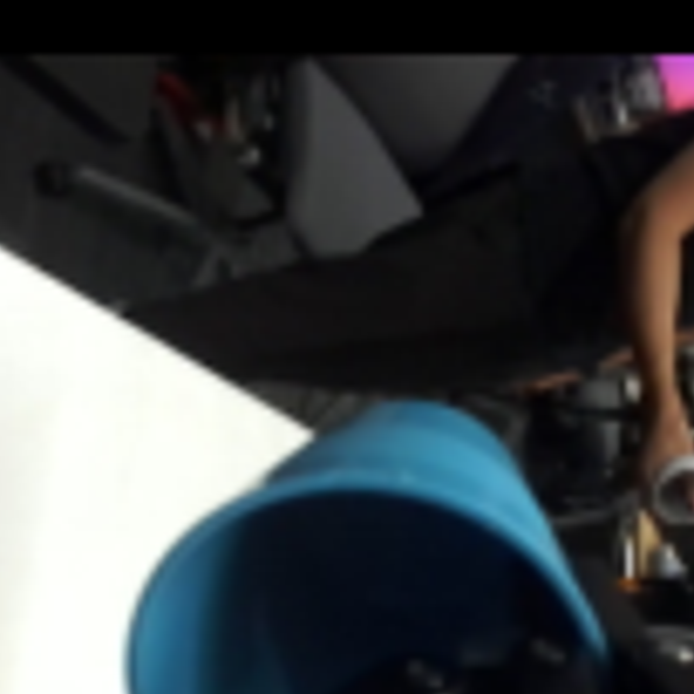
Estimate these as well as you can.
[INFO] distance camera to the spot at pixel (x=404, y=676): 10.8 cm.
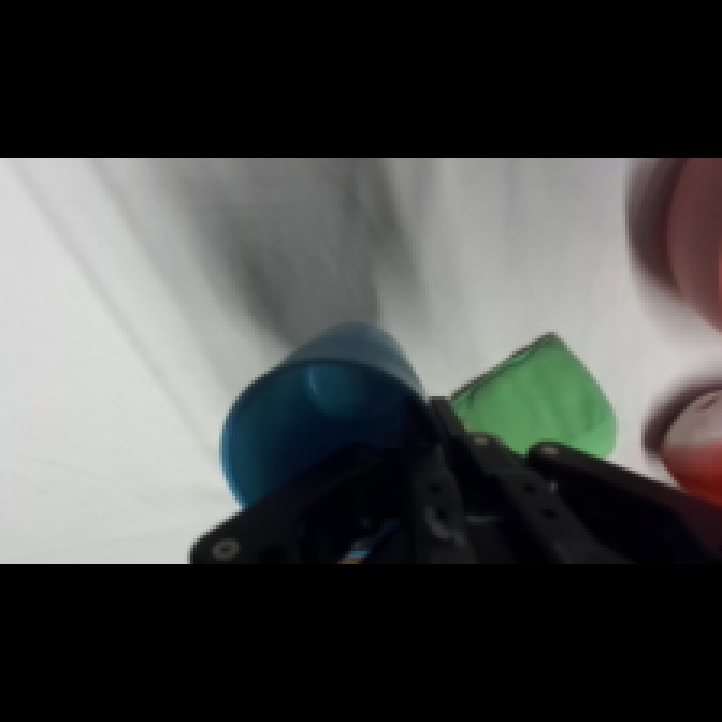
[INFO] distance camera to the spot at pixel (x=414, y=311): 23.5 cm.
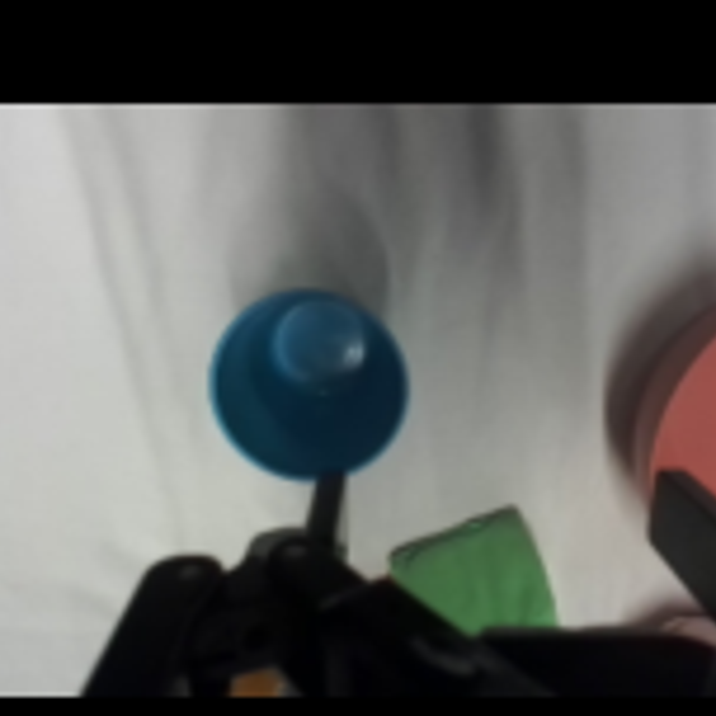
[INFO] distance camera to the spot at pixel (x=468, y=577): 30.2 cm.
